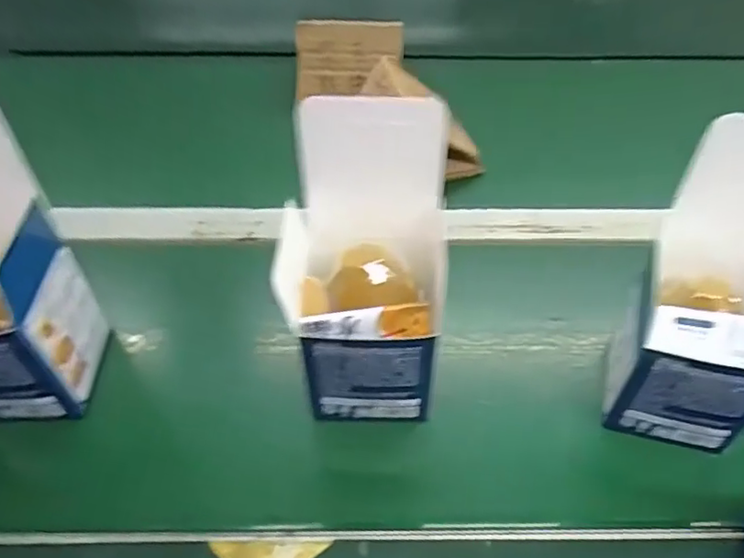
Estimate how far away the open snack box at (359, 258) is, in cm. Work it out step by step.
Opposite edges: (361, 97), (357, 421)
Actual span ≈ 20.4 cm
Span in pixels = √((361 − 357)² + (421 − 97)²) = 324 px
Focal length ≈ 610 px
Distance = focal length × actual span / span in pixels = 610 × 20.4 / 324 = 38.4 cm
